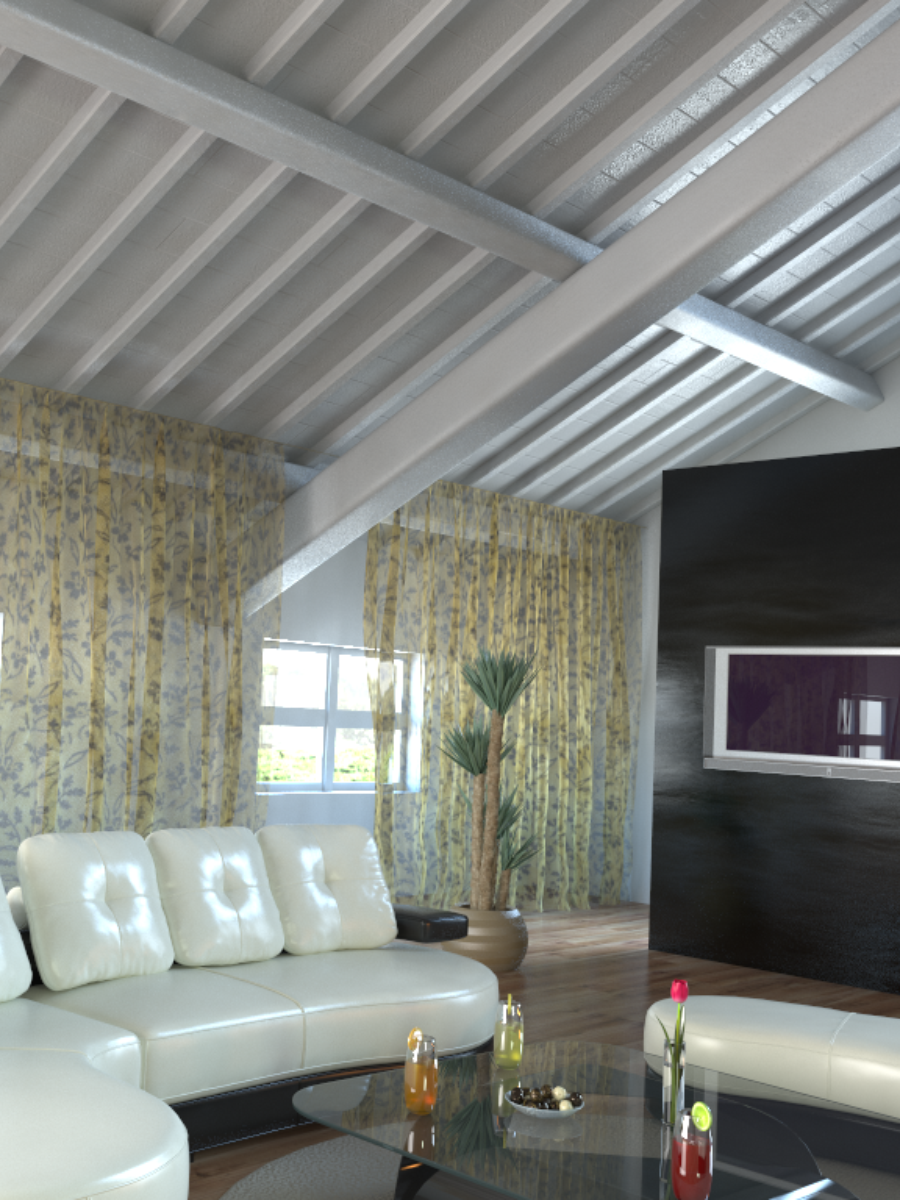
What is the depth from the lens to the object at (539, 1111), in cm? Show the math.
Edges: (506, 1098), (584, 1104)
True size across the view ≈ 17.9 cm
Size in the image = √((584 - 506)² + (1104 - 1098)²) = 78 px
Focal length ≈ 1390 px
Distance from the camera = focal length · true size / size in the image = 1390 · 17.9 / 78 = 319.0 cm
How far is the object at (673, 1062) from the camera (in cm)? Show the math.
Edges: (674, 979), (668, 1126)
True size across the view ≈ 33.4 cm
Size in the image = √((674 - 668)² + (1126 - 979)²) = 147 px
Distance from the camera = focal length · true size / size in the image = 1390 · 33.4 / 147 = 315.8 cm
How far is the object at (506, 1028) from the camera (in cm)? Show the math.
Edges: (508, 996), (508, 1069)
True size across the view ≈ 18.9 cm
Size in the image = 1069 - 996 = 73 px
Distance from the camera = focal length · true size / size in the image = 1390 · 18.9 / 73 = 359.9 cm
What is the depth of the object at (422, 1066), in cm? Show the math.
Edges: (419, 1028), (419, 1114)
True size across the view ≈ 19.5 cm
Size in the image = 1114 - 1028 = 86 px
Distance from the camera = focal length · true size / size in the image = 1390 · 19.5 / 86 = 315.2 cm
